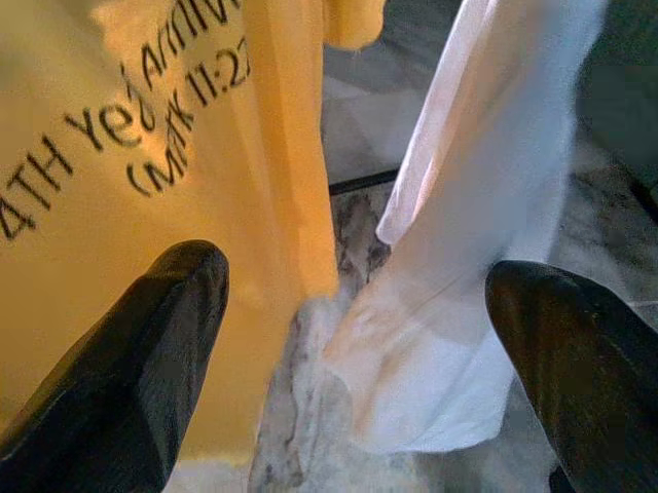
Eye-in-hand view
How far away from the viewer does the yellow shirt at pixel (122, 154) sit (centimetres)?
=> about 19.9 centimetres
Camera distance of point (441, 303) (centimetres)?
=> about 11.1 centimetres
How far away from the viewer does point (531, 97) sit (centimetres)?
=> about 8.8 centimetres
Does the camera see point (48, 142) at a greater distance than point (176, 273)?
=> yes
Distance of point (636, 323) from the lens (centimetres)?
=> about 6.7 centimetres
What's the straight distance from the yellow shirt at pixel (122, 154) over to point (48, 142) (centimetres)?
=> about 3.5 centimetres
